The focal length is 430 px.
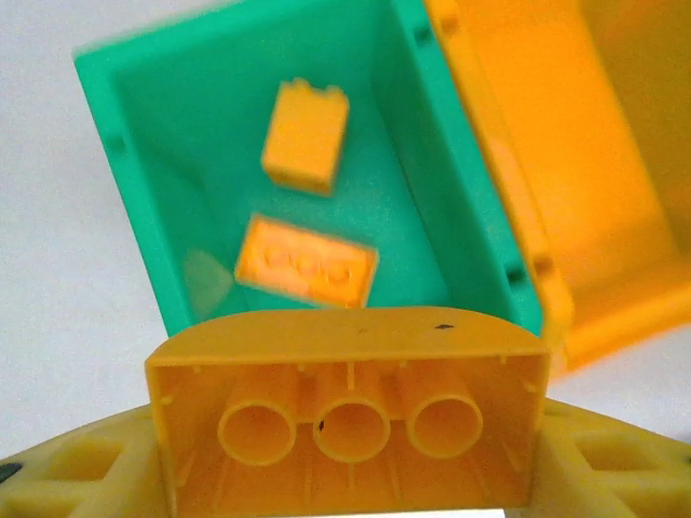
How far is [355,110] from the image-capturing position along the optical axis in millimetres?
220

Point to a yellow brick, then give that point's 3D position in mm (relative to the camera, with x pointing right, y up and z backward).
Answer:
[346,399], at (0, -23, -69)

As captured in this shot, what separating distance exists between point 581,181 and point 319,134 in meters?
0.139

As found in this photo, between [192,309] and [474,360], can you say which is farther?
[192,309]

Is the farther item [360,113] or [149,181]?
[360,113]

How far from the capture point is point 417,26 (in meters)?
0.146

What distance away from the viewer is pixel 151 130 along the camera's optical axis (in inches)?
6.58

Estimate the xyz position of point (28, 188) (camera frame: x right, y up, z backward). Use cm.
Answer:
(-16.5, 3.6, -21.9)

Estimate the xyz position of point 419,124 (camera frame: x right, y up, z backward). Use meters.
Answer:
(0.029, 0.052, -0.165)

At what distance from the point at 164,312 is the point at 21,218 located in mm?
139

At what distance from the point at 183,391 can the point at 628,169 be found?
0.239 metres

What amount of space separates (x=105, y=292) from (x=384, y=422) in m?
0.196

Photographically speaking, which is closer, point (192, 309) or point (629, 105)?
point (192, 309)

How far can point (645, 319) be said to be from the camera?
0.176m

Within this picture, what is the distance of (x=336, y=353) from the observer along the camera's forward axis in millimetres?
66

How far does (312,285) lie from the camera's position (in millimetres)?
206

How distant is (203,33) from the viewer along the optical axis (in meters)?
0.146

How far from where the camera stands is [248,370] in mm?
75
